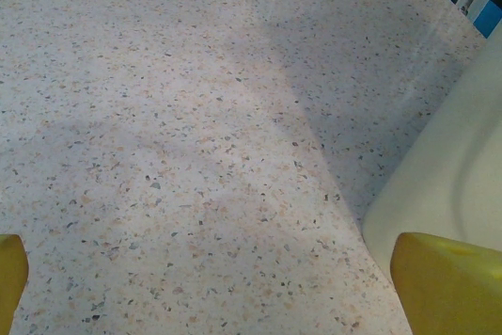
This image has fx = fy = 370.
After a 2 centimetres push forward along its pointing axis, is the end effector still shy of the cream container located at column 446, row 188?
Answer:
yes
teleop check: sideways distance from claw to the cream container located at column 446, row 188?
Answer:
9 centimetres right.
